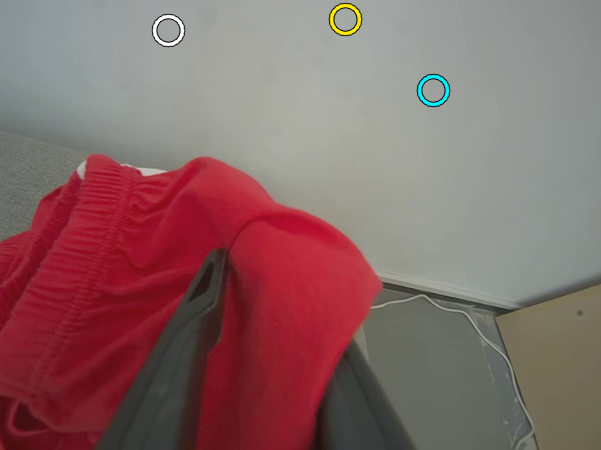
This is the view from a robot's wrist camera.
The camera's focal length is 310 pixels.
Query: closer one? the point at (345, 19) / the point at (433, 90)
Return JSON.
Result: {"result": "point at (345, 19)"}
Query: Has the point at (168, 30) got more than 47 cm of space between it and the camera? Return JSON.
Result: {"result": false}
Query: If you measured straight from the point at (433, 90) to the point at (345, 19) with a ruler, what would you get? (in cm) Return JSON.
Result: {"result_cm": 13.6}
